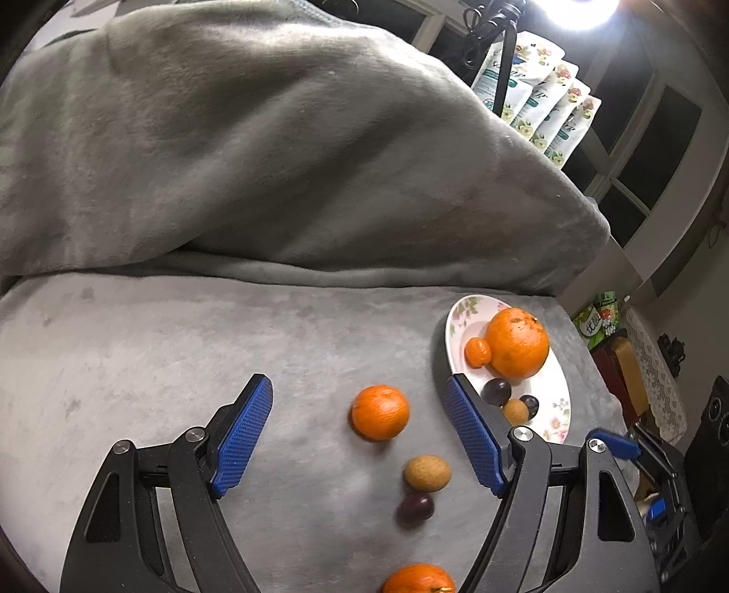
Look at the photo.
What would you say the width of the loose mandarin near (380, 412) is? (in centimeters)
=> 3.7 cm or so.
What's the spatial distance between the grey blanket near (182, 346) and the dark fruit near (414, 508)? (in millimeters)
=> Straight line: 181 mm.
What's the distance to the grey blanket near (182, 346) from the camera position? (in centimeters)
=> 15.9 cm.
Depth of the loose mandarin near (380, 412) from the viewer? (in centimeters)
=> 15.9 cm.
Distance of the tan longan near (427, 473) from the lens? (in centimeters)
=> About 14.7 cm from the camera.
